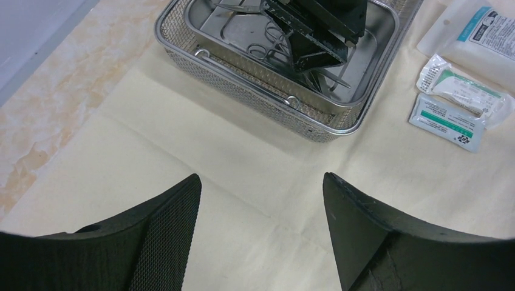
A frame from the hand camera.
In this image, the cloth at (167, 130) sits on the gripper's left.
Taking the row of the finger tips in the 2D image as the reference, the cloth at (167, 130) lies above it.
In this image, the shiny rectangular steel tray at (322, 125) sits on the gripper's right.
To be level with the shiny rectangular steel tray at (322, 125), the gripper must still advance 10.5 cm.
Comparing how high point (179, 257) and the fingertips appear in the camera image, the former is lower.
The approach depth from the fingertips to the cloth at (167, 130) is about 14.4 cm.
